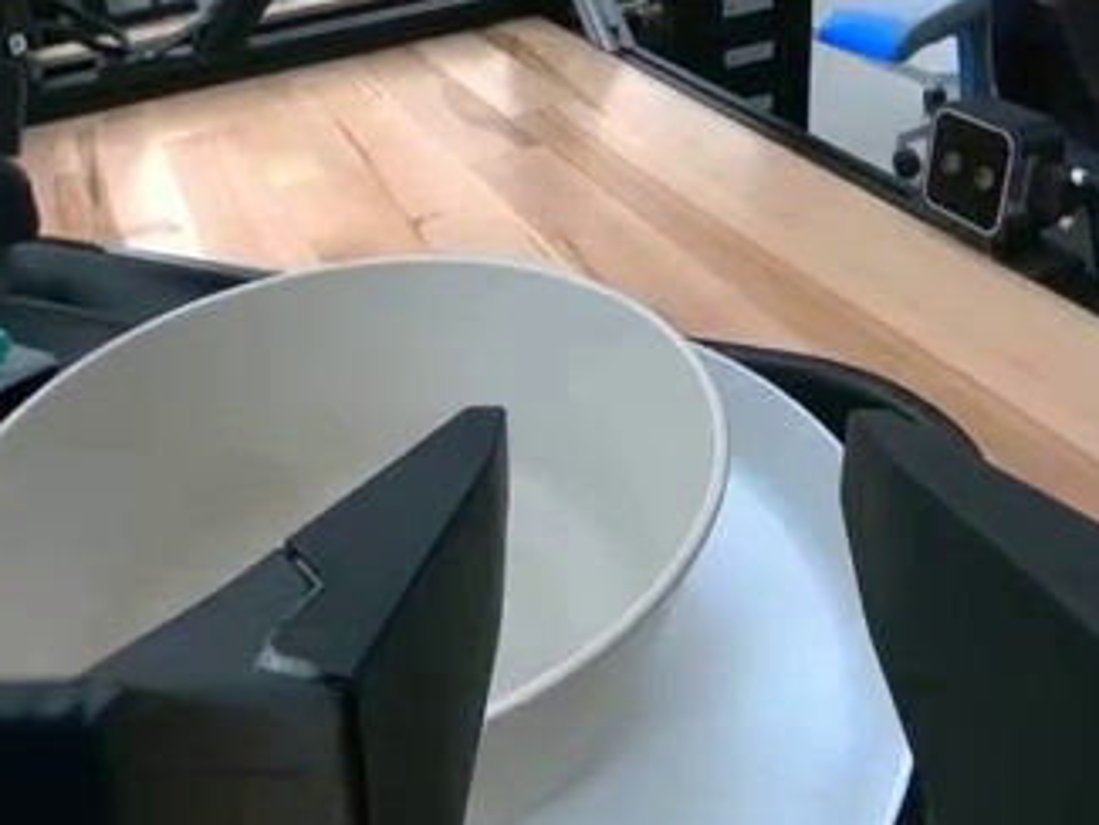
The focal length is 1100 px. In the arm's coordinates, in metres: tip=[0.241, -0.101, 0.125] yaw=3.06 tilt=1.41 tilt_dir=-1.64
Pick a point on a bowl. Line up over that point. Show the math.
Bowl: pixel (224, 420)
Where the gripper would land: below the image
Offset right in the image ≈ -0.120 m
Offset up in the image ≈ 0.168 m
Image right, in the arm's axes = (cos(yaw), sin(yaw)) = (cos(3.06), sin(3.06)) = (-0.997, 0.082)
Image up, in the arm's axes = (-sin(yaw), cos(yaw)) = (-0.082, -0.997)
Move = offset right * image right + offset up * image up = -0.120 * (-0.997, 0.082) + 0.168 * (-0.082, -0.997) = (0.106, -0.177) m
Target = tip + move = (0.241, -0.101) + (0.106, -0.177) = (0.347, -0.278) m
Length of the move = sqrt(0.106^2 + (-0.177)^2) = 0.206 m
Lined up already (within 0.02 m)? 0.206 >= 0.02, so no
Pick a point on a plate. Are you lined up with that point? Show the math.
Plate: pixel (752, 775)
Where the gripper would land: below the image
Offset right in the image ≈ 0.018 m
Offset up in the image ≈ 0.071 m
Image right, in the arm's axes = (cos(yaw), sin(yaw)) = (cos(3.06), sin(3.06)) = (-0.997, 0.082)
Image up, in the arm's axes = (-sin(yaw), cos(yaw)) = (-0.082, -0.997)
Move = offset right * image right + offset up * image up = 0.018 * (-0.997, 0.082) + 0.071 * (-0.082, -0.997) = (-0.024, -0.069) m
Target = tip + move = (0.241, -0.101) + (-0.024, -0.069) = (0.217, -0.170) m
Length of the move = sqrt((-0.024)^2 + (-0.069)^2) = 0.073 m
Lined up (within 0.02 m)? 0.073 >= 0.02, so no
